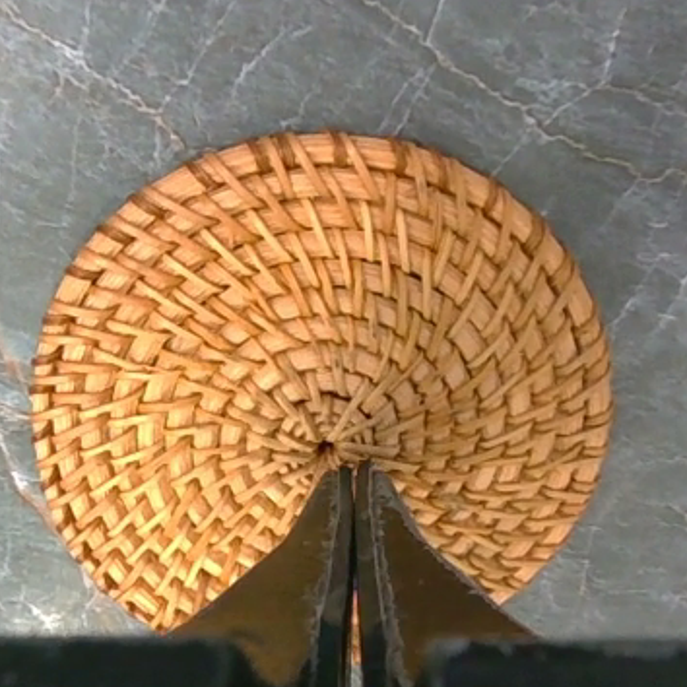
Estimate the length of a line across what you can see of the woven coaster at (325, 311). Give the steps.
Actual size ≈ 10.3 cm
Opposite edges: (32, 399), (606, 347)
Size in the image = sqrt((606 - 32)^2 + (399 - 347)^2) = 576 px
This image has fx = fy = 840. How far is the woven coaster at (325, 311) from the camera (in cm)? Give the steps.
Depth = focal length * actual size / size in the image = 840 * 10.3 / 576 = 15.0 cm
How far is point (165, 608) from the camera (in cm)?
16.4
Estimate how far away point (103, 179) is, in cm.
13.7
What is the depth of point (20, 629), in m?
0.170
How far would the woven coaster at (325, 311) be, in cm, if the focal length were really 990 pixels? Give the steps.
Depth = focal length * actual size / size in the image = 990 * 10.3 / 576 = 17.7 cm
